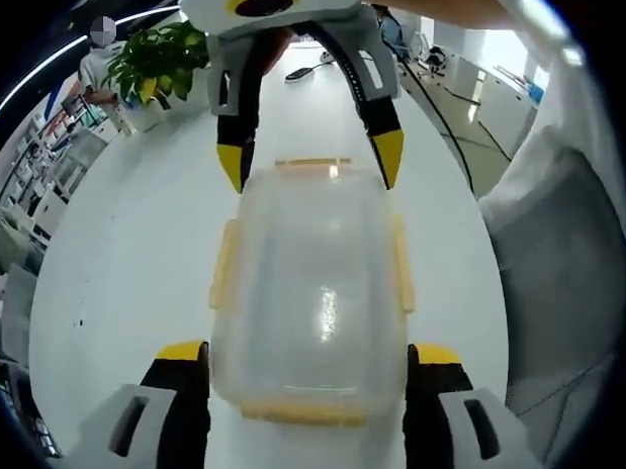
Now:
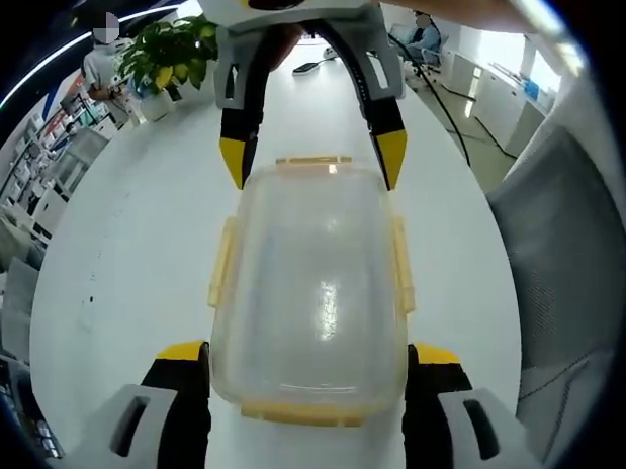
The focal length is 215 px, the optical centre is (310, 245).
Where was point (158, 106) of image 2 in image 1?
[148, 116]
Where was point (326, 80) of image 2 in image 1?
[321, 85]
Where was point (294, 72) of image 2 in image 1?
[287, 79]
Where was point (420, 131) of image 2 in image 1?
[417, 149]
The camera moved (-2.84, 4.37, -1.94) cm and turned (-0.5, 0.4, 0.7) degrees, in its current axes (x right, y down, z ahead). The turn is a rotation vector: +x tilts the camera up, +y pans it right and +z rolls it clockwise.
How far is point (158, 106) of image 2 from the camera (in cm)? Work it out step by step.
Match in image 1: (148, 116)
Lens distortion: too large to triangulate
Depth ≈ 44.5 cm
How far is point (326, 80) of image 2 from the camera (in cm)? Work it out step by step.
Match in image 1: (321, 85)
Lens distortion: too large to triangulate
Depth ≈ 43.3 cm
